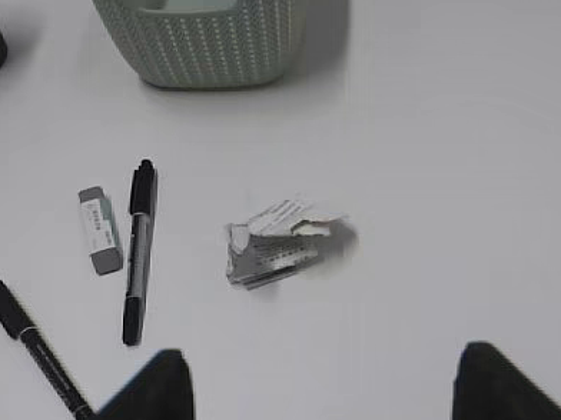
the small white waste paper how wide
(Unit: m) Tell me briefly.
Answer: Best guess: 0.040 metres.
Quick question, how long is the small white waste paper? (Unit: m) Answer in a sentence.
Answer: I'd put the small white waste paper at 0.071 metres.
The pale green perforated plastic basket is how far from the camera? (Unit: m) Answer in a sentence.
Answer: The pale green perforated plastic basket sits about 0.452 metres away.
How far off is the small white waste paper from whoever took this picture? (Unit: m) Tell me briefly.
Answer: Close to 0.412 metres.
